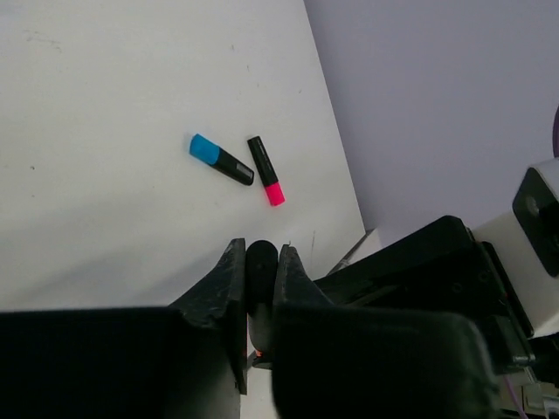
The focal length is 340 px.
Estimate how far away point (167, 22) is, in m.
0.403
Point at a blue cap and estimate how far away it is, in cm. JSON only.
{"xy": [204, 150], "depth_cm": 40.4}
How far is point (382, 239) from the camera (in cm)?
82.1
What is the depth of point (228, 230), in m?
0.437
